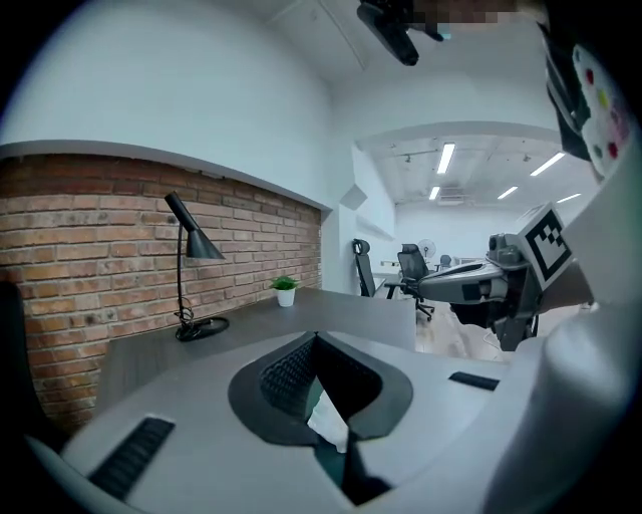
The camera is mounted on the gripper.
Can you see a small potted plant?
Yep

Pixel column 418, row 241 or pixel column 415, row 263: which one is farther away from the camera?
Pixel column 418, row 241

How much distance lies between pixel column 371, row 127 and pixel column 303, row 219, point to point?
About 1.19 metres

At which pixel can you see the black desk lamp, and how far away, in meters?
column 202, row 245, 0.47 metres

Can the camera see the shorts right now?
Nope

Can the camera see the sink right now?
Nope

